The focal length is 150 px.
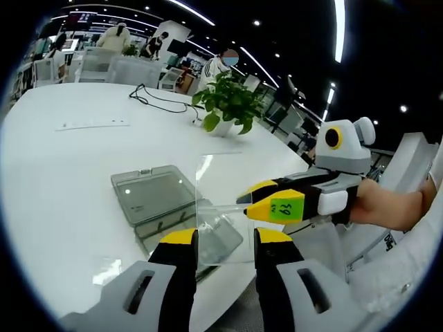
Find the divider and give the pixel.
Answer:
(223, 208)

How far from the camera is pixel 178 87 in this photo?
12.749ft

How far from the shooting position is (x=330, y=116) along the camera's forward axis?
4.259 metres

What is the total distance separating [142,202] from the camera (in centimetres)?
22.0

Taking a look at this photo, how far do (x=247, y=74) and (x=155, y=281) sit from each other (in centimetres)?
621.9

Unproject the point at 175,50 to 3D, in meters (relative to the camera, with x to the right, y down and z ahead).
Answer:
(-1.218, -2.837, 2.614)

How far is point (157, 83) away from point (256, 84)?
17.121ft

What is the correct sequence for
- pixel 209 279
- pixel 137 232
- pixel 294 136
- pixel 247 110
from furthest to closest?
pixel 294 136 → pixel 247 110 → pixel 209 279 → pixel 137 232

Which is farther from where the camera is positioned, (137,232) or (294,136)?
(294,136)

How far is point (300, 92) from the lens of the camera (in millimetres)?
4500

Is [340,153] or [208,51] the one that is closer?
[340,153]

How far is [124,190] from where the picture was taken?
214 mm

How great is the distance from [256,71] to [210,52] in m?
1.967

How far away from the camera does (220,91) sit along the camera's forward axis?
2.011 feet

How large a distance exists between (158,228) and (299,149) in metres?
5.738

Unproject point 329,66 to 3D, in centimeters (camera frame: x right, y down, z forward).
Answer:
(263.9, -249.0, 228.7)

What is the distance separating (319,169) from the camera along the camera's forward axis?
0.559 feet

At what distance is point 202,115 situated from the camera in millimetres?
854
